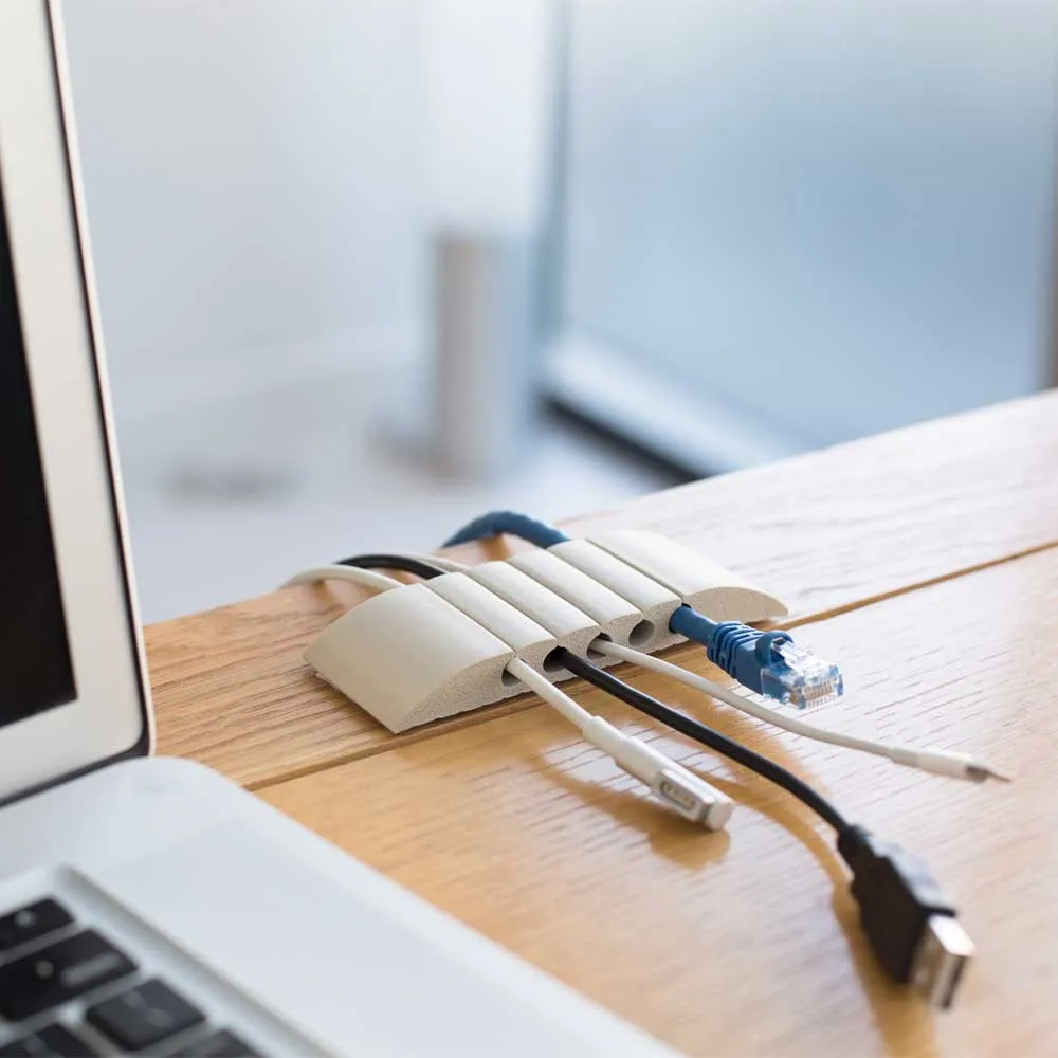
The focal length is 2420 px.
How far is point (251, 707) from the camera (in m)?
0.63
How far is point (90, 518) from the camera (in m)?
0.54
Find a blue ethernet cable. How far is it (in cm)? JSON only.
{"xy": [717, 638], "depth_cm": 63.4}
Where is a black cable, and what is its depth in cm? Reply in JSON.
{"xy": [873, 863], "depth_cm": 54.0}
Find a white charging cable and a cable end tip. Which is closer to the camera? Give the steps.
White charging cable: at (587, 723), depth ≈ 60.3 cm
Cable end tip: at (942, 960), depth ≈ 51.3 cm
Comparison: 51.3 < 60.3
Closer: cable end tip
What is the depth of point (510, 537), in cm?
73.3
